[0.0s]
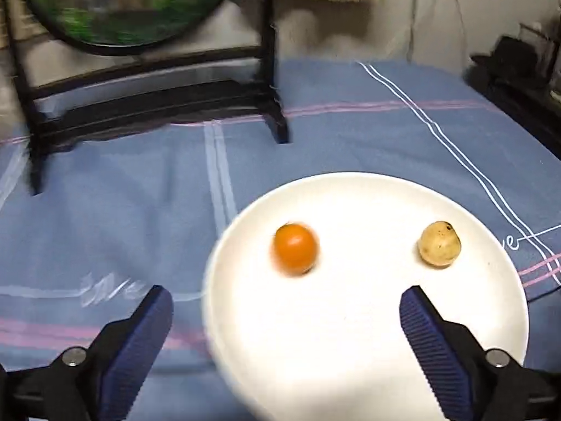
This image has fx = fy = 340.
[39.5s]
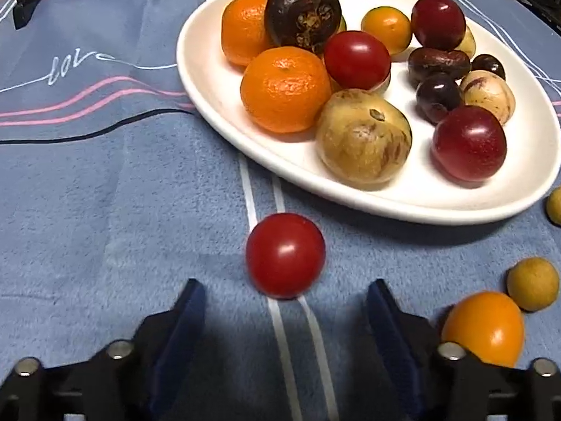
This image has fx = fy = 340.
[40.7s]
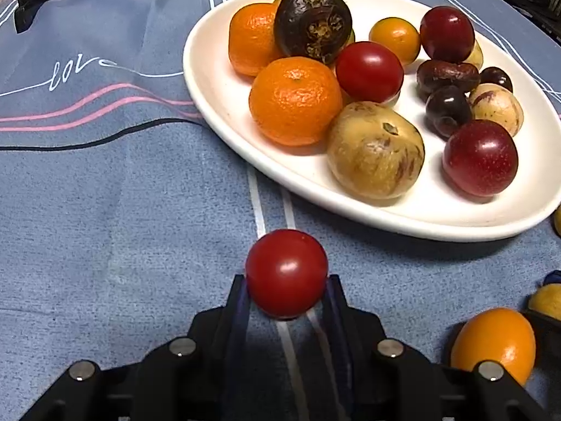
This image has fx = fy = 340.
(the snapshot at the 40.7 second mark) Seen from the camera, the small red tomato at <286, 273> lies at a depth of 109 millimeters.
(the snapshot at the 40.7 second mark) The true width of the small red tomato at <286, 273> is 29 millimeters.
